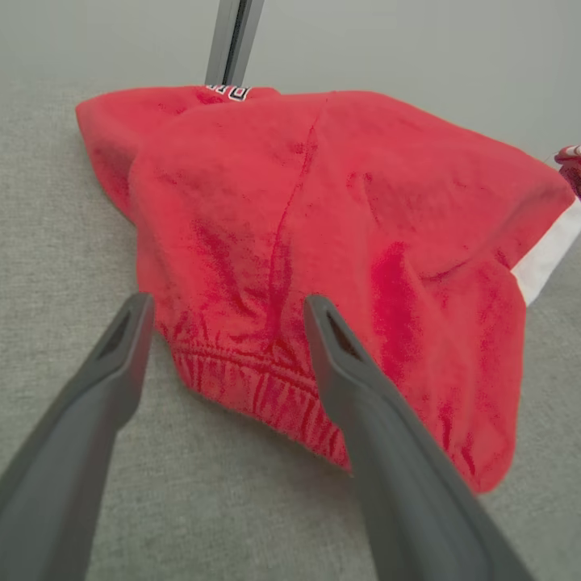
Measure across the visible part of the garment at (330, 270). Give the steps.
Actual span ≈ 20.1 cm
Edges: (115, 203), (523, 331)
Span in pixels = √((523 - 115)² + (331 - 203)²) = 428 px
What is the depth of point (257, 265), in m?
0.141
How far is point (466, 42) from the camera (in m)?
0.687
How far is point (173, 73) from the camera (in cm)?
61.0
